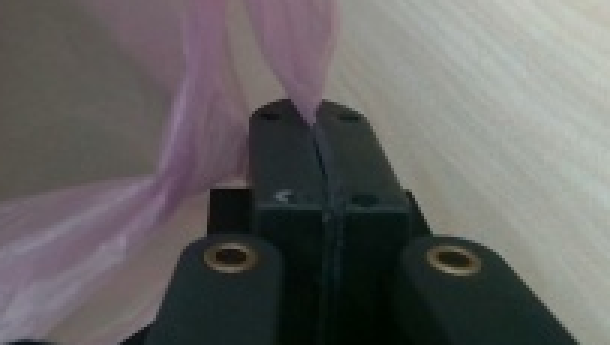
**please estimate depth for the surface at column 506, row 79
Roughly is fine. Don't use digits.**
twenty-three centimetres

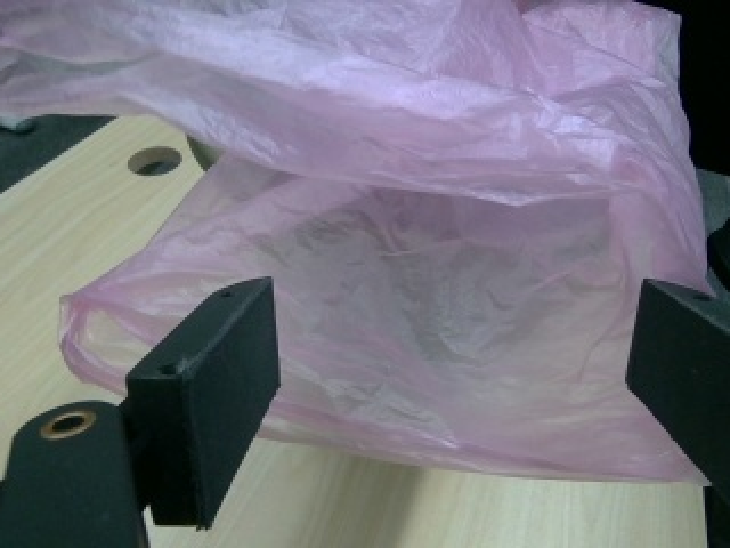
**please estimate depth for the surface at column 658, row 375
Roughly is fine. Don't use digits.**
nine centimetres

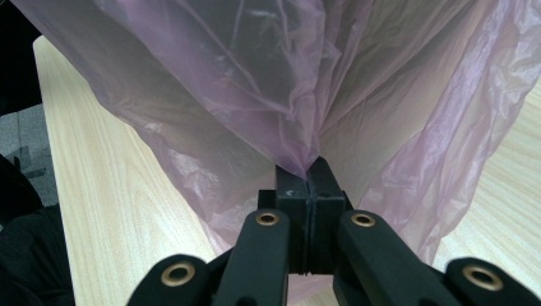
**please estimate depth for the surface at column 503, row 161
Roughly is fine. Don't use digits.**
twenty-two centimetres

